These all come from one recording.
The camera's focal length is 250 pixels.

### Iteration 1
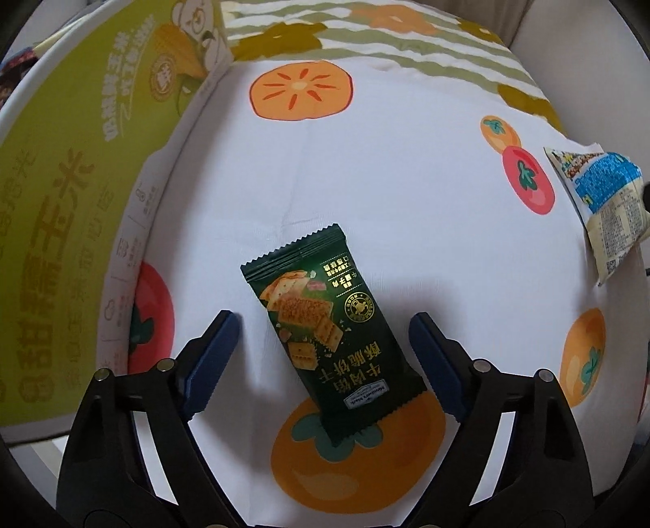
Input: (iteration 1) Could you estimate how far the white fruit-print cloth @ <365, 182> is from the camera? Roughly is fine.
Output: I'd estimate 0.13m.

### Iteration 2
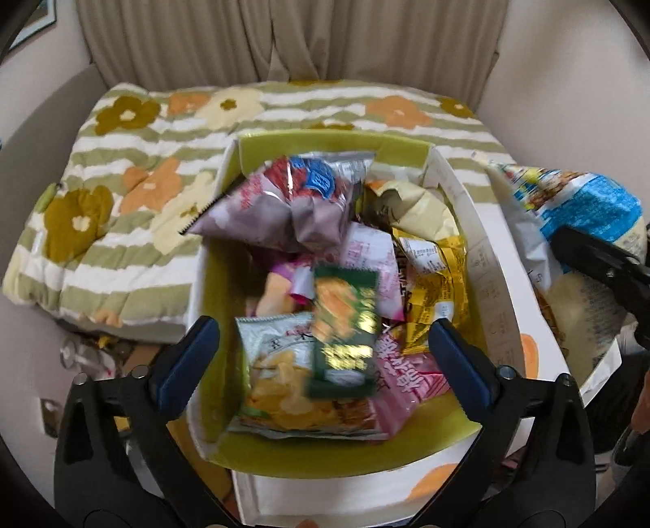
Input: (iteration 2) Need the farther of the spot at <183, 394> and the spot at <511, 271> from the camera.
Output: Farther: the spot at <511, 271>
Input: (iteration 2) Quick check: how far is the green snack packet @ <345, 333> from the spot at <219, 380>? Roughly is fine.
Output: The distance is about 0.10m.
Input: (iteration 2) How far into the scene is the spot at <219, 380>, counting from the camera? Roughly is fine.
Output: The depth is 0.16m.
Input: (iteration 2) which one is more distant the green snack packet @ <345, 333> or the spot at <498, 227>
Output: That would be the spot at <498, 227>.
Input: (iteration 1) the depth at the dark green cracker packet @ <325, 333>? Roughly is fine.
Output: The dark green cracker packet @ <325, 333> sits about 0.10m away.
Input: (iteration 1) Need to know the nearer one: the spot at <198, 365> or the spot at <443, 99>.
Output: the spot at <198, 365>
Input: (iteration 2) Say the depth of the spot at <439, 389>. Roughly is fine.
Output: Approximately 0.18m.
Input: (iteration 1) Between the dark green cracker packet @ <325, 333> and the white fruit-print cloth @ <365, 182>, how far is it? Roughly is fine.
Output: roughly 0.08m
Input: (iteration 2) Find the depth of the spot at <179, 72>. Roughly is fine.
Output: It's 0.87m away.
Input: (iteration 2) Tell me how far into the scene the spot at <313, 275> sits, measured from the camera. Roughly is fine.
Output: Estimated at 0.19m.
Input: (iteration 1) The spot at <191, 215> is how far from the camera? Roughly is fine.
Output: I'd estimate 0.12m.
